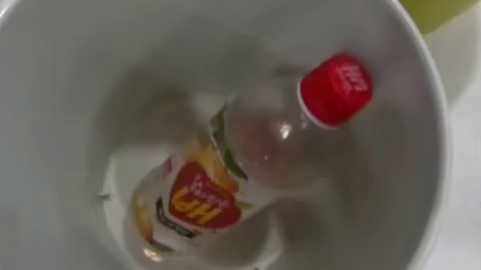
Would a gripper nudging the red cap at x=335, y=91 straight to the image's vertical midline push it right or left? left
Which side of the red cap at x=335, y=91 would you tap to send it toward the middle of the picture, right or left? right
